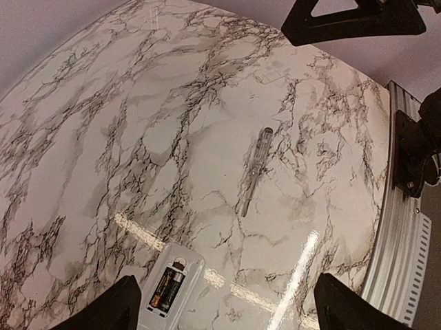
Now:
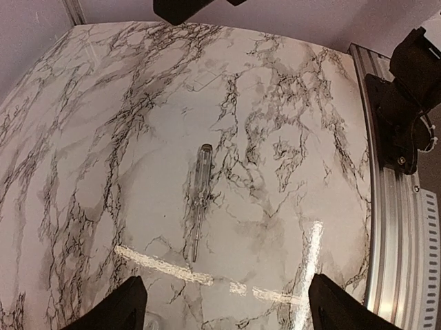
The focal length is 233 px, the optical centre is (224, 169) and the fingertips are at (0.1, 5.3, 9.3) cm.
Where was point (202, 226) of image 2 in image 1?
[254, 190]
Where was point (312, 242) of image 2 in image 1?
[333, 225]
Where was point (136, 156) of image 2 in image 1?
[207, 121]
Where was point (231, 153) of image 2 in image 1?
[285, 141]
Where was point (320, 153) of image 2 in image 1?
[351, 161]
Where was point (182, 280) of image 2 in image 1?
[230, 230]
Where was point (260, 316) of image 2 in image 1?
[285, 274]
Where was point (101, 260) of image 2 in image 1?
[159, 200]
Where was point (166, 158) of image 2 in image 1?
[233, 130]
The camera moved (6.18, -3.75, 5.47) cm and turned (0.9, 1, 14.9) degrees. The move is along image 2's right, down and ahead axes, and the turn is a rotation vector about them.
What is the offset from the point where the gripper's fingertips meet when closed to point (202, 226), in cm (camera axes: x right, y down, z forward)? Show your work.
Same point in image 1: (254, 190)
Lens distortion: small
Without the rotation = (254, 190) rotated by (-0.9, -1, -14.9) degrees = (255, 186)
Parallax in x = 255 − 202 = 53 px
Pixels from centre = 255 − 224 = 31 px
Depth = (focal length × move right − pixels from centre × move ahead) ÷ parallax = (233 × 6.18 − 31 × 5.47) ÷ 53 = (1439.94 − 169.57) ÷ 53 = 1270.37 ÷ 53 = 24.0 cm
Right of the camera ≈ -2.4 cm
Down from the camera ≈ 6.0 cm
From the fingertips = (right, down, depth) − fingertips = (-2.4, 6.0, 24.0) − (0.1, 5.3, 9.3) = (-2.5, 0.7, 14.7) cm
Between the fingers? no
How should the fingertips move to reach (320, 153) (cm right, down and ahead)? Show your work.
Same point in image 1: (351, 161)
Lens distortion: too large to triangulate
Depth ≈ 27.9 cm
Right of the camera ≈ 12.2 cm
Down from the camera ≈ -2.1 cm
From the fingertips = (right, down, depth) − fingertips = (12.2, -2.1, 27.9) − (0.1, 5.3, 9.3) = (12.1, -7.4, 18.6) cm
Between the fingers? no
